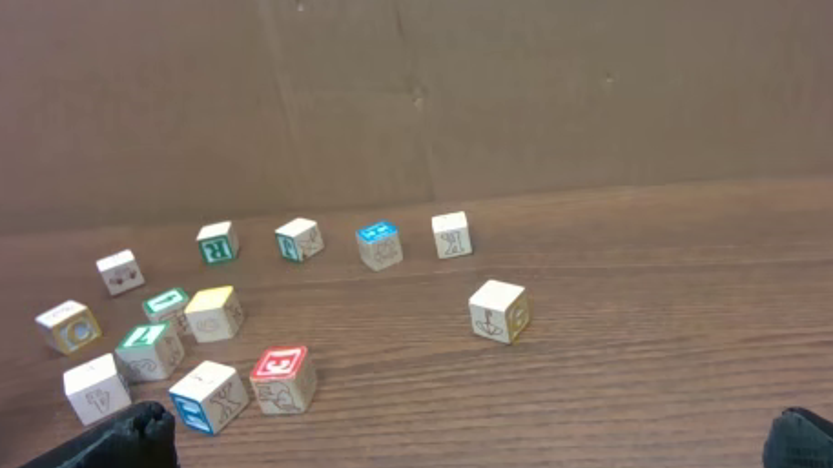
Question: Farther from the gripper's fingertips: the red-faced cube at <285, 374> or the green-bordered white cube at <148, 350>?
Answer: green-bordered white cube

Question: Is the letter cube at <208, 394> located at a straight-line distance of at most 70 cm from the gripper's fingertips? Answer yes or no.
Answer: yes

